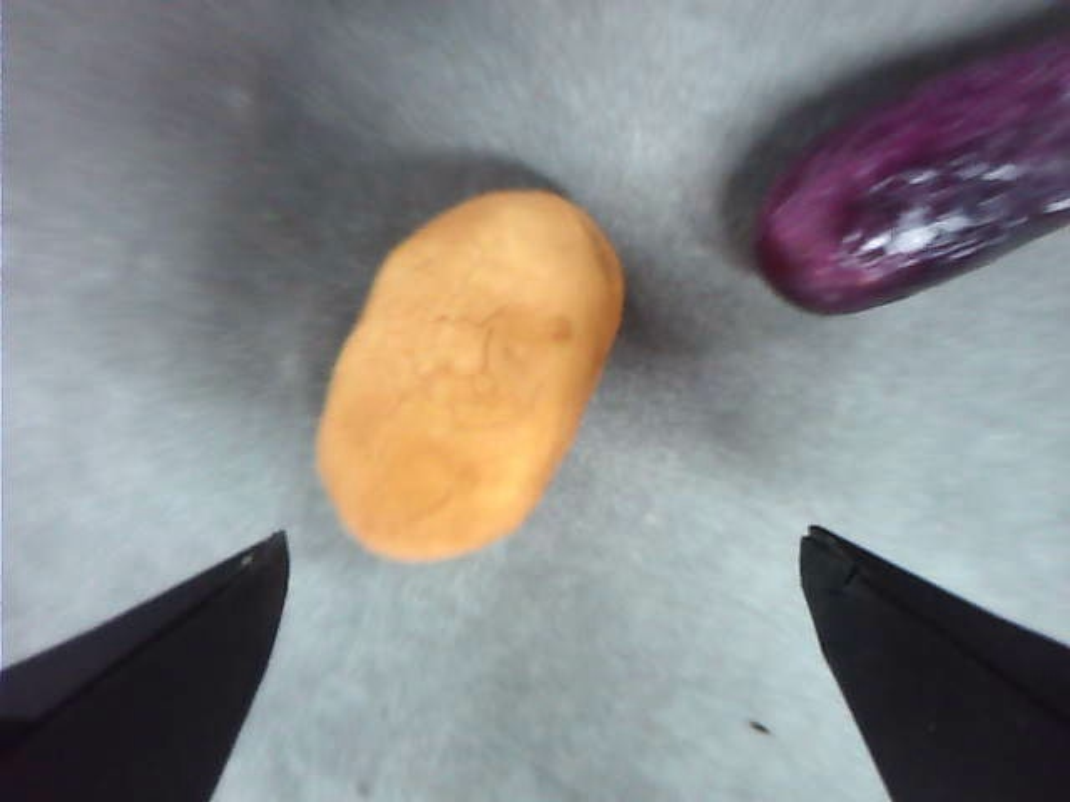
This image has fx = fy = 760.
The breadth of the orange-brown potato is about 53 millimeters.
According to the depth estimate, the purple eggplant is 147 millimeters from the camera.
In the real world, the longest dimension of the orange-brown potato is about 88 millimeters.
